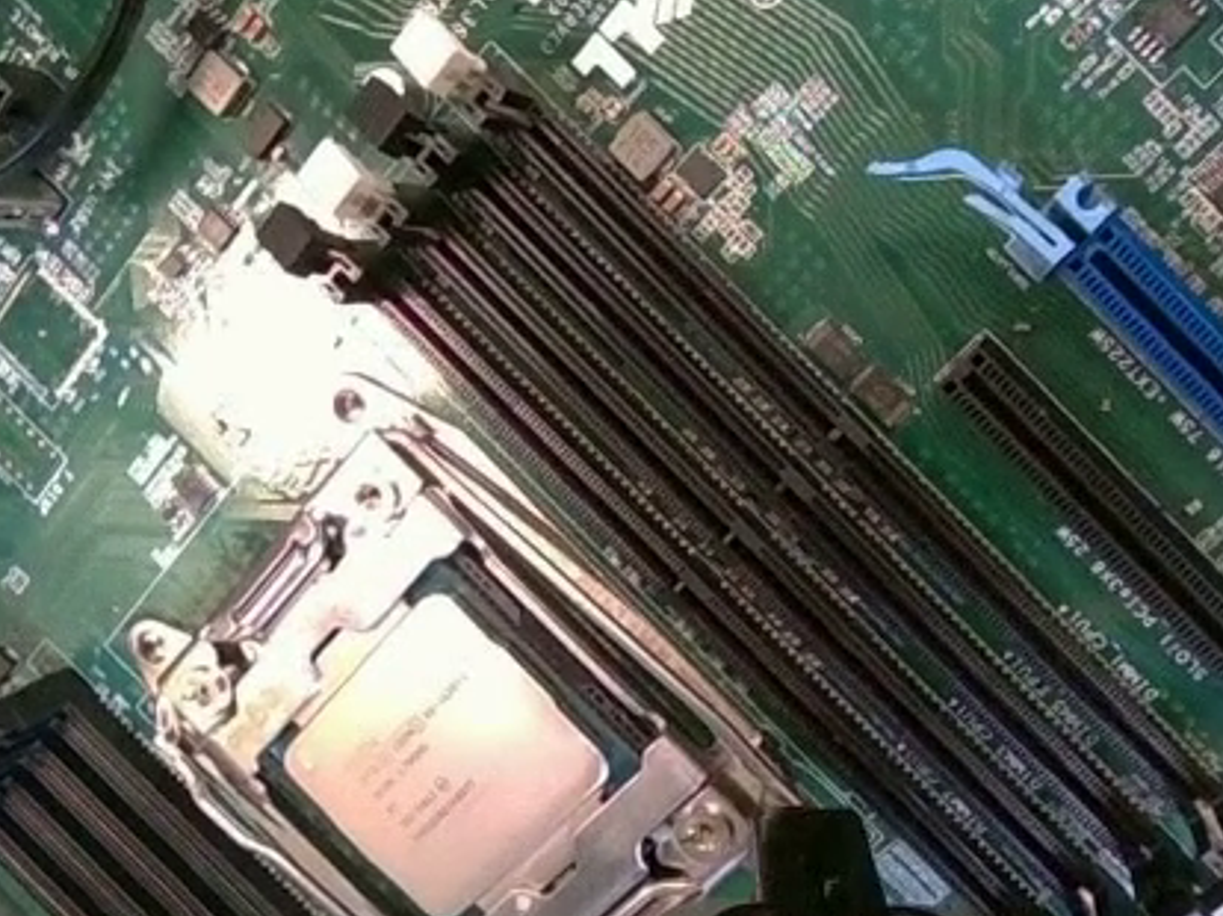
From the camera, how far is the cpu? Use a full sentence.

In camera coordinates, the cpu has a depth of 17.4 centimetres.

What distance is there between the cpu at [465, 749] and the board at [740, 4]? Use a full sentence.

Between the cpu and the board, the distance is 11.1 centimetres.

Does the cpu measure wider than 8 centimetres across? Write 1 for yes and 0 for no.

0

